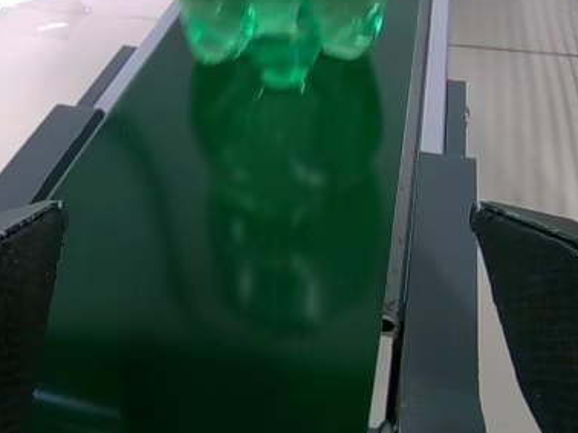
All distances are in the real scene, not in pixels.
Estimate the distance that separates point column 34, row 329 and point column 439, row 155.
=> Approximately 102 millimetres.
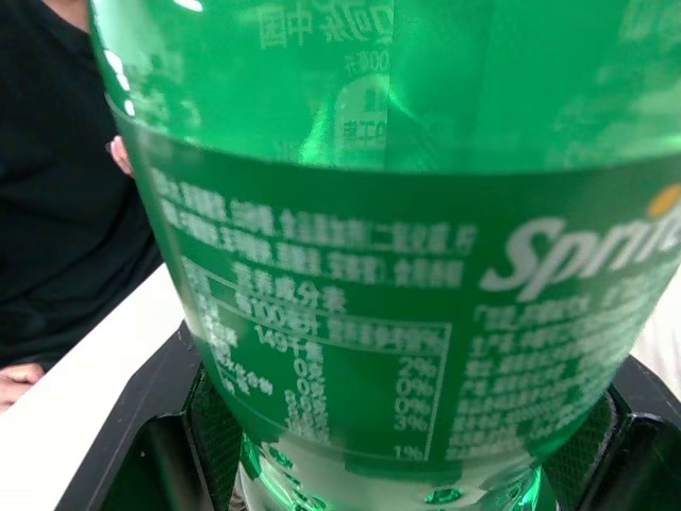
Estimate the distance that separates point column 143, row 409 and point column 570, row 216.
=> Approximately 60 millimetres.
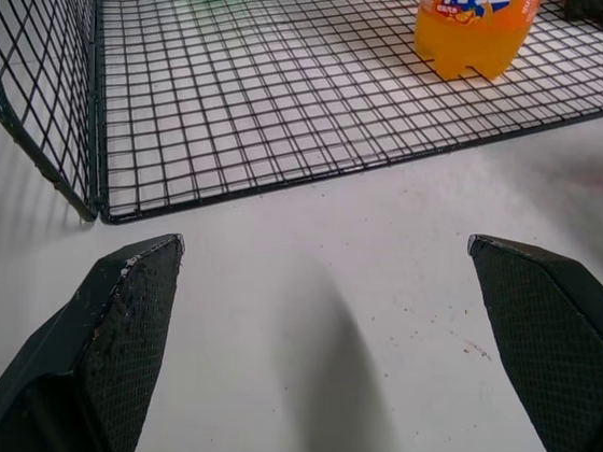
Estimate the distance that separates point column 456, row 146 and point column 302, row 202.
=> Approximately 83 millimetres.
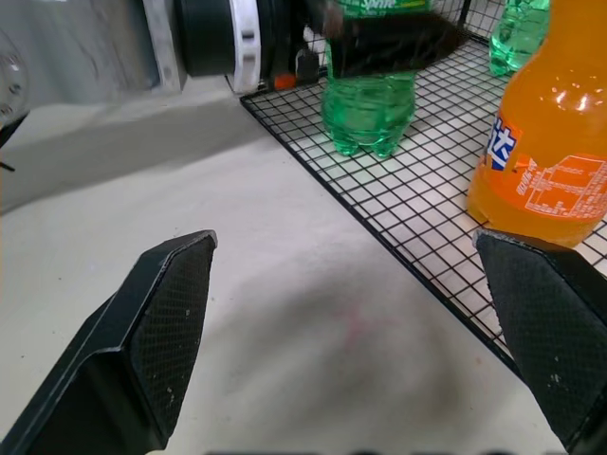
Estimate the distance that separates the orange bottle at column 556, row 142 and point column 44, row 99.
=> Approximately 211 millimetres.
